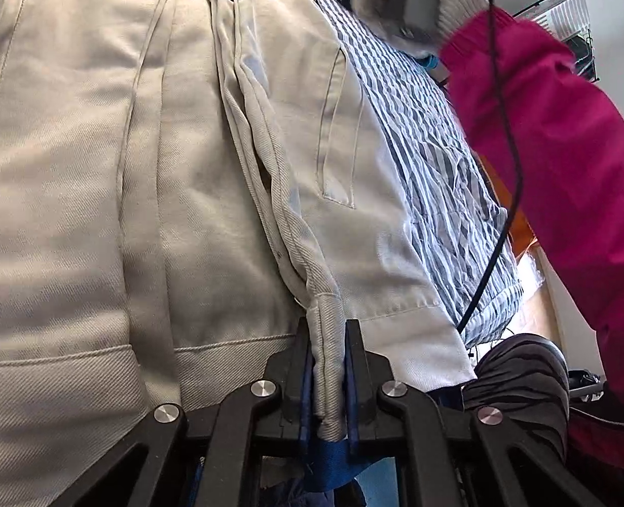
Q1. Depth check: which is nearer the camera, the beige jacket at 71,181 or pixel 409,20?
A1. The beige jacket at 71,181 is closer to the camera.

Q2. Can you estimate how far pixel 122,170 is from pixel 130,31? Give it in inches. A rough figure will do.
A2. Estimated: 4 inches.

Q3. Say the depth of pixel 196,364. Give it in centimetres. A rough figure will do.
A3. I'd estimate 10 centimetres.

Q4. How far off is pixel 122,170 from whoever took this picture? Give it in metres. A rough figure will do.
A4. 0.10 metres or so.

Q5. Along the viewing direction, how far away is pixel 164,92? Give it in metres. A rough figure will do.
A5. Approximately 0.13 metres.

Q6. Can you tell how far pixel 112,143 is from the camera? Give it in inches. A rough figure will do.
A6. The camera is 4 inches from pixel 112,143.

